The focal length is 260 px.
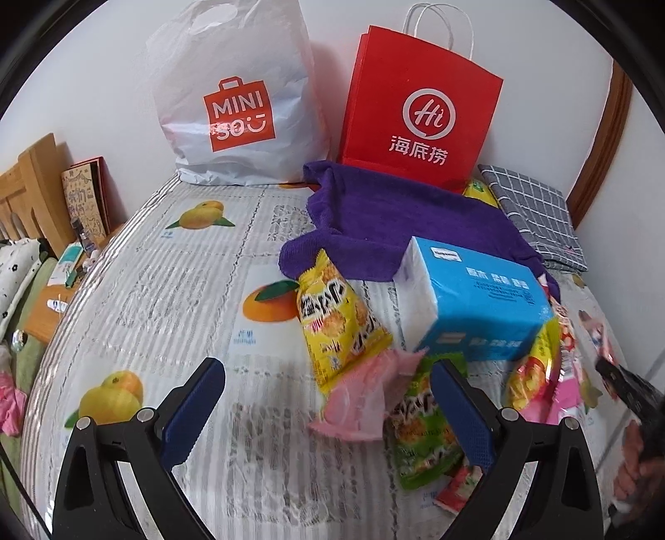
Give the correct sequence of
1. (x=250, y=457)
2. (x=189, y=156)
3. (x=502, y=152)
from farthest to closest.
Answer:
(x=502, y=152) > (x=189, y=156) > (x=250, y=457)

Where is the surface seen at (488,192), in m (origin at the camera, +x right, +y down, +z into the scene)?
(0.313, -0.186, 0.399)

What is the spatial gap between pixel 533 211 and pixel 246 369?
604 mm

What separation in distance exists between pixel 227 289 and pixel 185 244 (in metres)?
0.087

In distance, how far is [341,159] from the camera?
1.223 feet

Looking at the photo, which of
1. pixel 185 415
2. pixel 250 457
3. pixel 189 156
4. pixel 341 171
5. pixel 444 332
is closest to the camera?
pixel 185 415

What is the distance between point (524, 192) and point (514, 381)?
0.484 m

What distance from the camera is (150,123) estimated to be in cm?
34.6

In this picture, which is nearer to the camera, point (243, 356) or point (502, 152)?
point (243, 356)

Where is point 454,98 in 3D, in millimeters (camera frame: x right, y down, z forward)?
(186, -280, 263)

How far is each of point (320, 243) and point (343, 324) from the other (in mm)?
87

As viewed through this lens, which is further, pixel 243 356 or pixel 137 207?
pixel 137 207

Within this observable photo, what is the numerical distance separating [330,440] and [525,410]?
143mm

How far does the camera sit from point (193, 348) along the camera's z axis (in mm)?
164

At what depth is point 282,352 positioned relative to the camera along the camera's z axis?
0.575 feet

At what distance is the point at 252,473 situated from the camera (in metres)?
0.114

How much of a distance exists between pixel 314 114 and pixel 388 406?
13.81 inches

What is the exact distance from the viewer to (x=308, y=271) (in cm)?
17.8

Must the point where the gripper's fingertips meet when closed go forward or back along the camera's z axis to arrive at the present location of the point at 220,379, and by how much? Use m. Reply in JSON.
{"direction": "back", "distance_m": 0.029}

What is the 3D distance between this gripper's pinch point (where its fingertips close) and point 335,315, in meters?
0.033

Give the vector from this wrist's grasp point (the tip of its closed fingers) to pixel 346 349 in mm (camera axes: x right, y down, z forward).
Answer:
(12, 3, 27)

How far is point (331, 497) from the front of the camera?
0.360 feet

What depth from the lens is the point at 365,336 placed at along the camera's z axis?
0.167 metres

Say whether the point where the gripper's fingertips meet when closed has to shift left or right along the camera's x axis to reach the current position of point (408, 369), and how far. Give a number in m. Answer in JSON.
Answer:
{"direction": "right", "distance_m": 0.047}

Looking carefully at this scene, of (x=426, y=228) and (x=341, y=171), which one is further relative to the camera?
(x=341, y=171)

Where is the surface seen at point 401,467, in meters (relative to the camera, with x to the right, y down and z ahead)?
(0.045, 0.109, 0.123)

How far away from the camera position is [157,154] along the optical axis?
0.403 m
